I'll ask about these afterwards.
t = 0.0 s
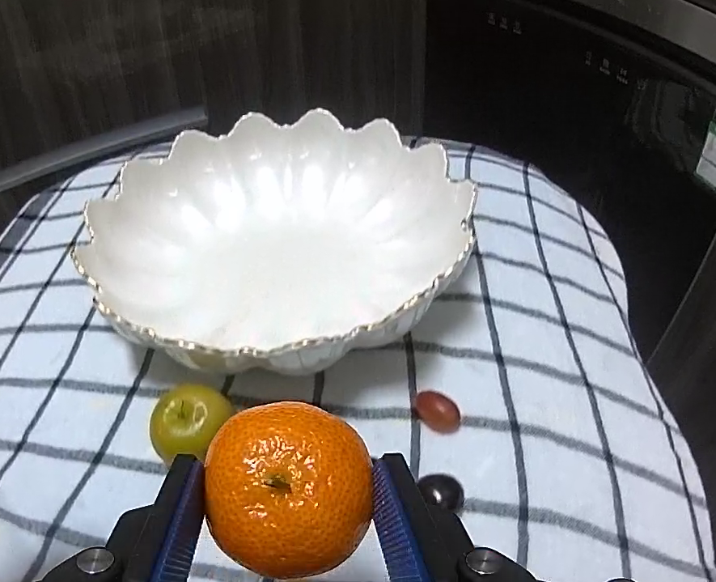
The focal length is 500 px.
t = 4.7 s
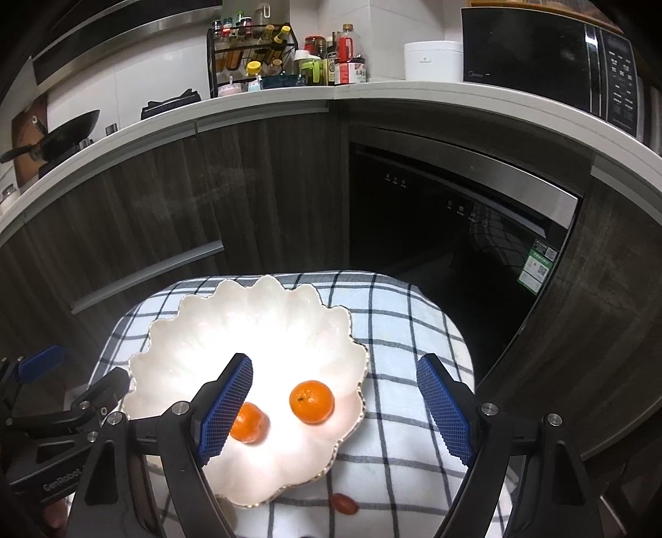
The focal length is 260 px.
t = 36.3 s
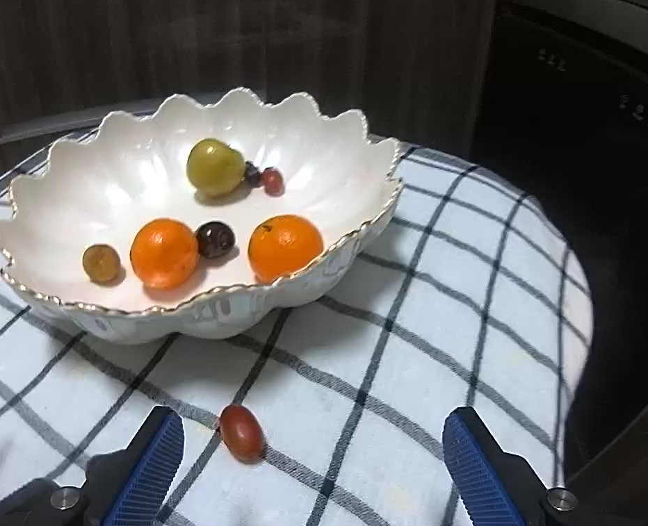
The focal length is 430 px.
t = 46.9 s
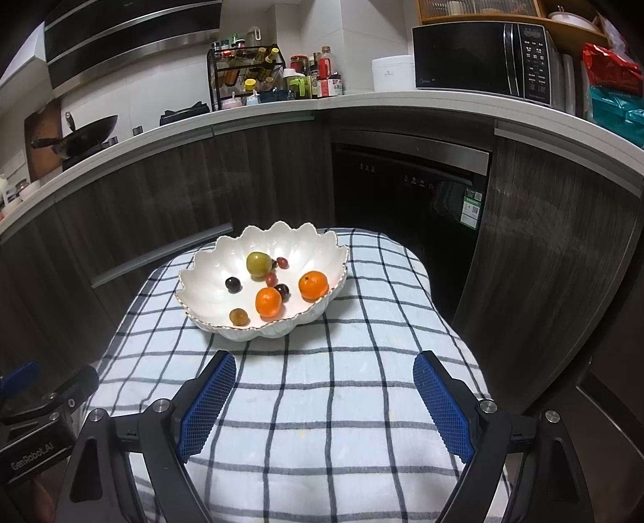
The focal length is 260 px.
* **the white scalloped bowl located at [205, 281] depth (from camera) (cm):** 42.3
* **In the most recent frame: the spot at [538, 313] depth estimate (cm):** 37.9
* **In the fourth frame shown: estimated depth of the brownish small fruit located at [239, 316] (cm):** 35.1
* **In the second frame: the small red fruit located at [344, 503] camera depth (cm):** 17.0
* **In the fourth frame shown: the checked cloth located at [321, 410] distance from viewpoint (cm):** 24.6
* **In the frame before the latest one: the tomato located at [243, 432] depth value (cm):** 17.8
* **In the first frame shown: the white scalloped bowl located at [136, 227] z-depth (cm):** 36.8
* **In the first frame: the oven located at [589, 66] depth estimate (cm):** 52.3
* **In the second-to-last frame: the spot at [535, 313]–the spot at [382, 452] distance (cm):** 14.4
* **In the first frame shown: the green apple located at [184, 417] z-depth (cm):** 23.4
